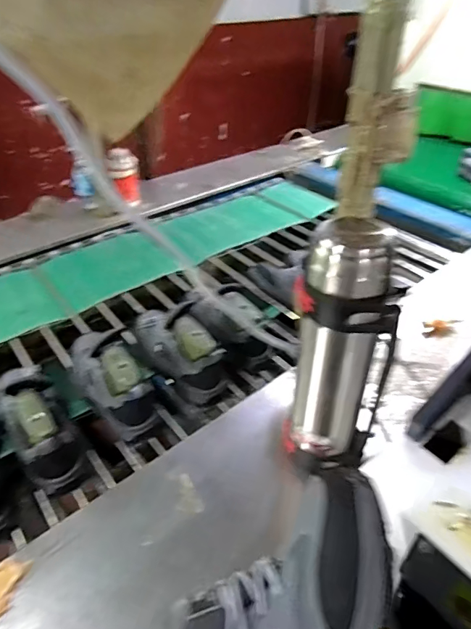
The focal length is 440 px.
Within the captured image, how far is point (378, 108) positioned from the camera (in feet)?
1.820

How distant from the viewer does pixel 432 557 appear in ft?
1.746

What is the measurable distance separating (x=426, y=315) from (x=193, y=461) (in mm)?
628

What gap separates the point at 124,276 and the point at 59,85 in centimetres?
88.1

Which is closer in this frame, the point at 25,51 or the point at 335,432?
the point at 25,51

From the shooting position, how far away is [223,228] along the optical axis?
1393 mm

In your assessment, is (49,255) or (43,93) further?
(49,255)

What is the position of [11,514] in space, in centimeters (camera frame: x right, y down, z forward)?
(-32.8, 29.1, 66.3)

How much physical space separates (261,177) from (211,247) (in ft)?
1.808

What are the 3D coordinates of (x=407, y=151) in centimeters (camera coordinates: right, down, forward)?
(23.9, -22.6, 59.7)

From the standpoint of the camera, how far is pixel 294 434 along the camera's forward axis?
0.707 meters

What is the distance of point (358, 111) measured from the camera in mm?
565

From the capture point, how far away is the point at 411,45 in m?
1.884

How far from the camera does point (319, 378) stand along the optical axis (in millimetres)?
616

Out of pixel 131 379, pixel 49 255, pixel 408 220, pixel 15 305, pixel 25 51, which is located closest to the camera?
pixel 25 51

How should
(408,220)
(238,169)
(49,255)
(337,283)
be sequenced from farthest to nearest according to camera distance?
(238,169), (408,220), (49,255), (337,283)

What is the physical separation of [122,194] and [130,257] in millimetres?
263

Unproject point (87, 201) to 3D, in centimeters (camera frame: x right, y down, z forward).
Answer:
(-45.4, -34.8, 134.9)

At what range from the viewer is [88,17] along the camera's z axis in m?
0.298

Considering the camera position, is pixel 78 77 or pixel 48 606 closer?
pixel 78 77

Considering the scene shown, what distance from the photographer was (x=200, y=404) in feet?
2.793

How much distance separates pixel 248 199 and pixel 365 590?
140.1cm

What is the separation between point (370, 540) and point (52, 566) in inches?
18.40
